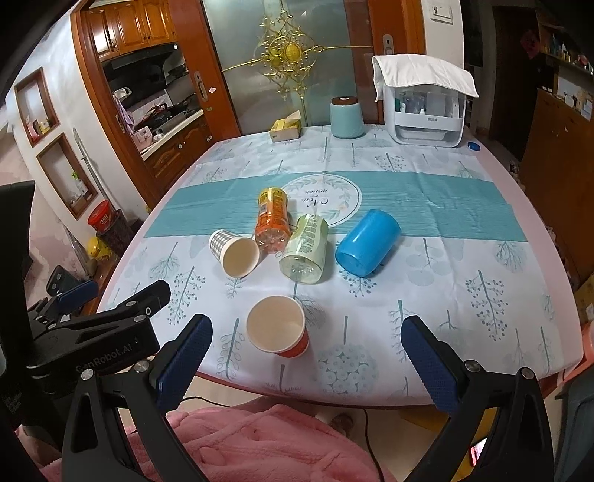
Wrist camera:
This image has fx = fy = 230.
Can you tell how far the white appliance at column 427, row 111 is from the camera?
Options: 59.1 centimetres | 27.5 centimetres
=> 59.1 centimetres
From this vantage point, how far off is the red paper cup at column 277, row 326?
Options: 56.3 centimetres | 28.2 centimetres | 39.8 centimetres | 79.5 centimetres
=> 28.2 centimetres
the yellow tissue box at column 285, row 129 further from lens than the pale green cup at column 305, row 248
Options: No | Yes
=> Yes
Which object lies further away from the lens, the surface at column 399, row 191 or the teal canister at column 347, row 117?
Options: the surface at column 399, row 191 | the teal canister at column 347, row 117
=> the teal canister at column 347, row 117
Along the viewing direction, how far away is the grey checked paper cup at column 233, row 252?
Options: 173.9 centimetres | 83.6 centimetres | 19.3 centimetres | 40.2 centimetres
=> 40.2 centimetres
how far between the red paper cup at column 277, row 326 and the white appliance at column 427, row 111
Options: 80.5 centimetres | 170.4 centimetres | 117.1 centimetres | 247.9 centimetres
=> 80.5 centimetres
